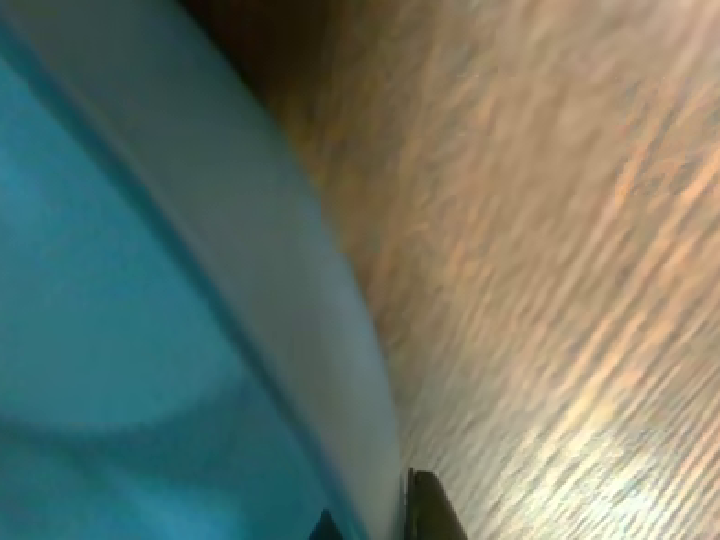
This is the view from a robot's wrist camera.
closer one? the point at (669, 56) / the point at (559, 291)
The point at (669, 56).
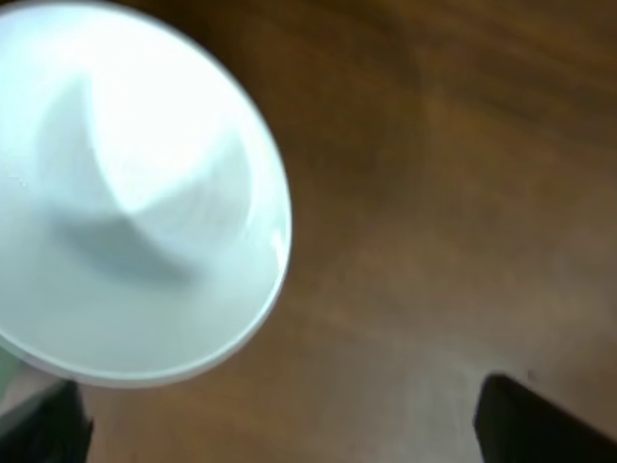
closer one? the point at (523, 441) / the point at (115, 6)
The point at (523, 441).
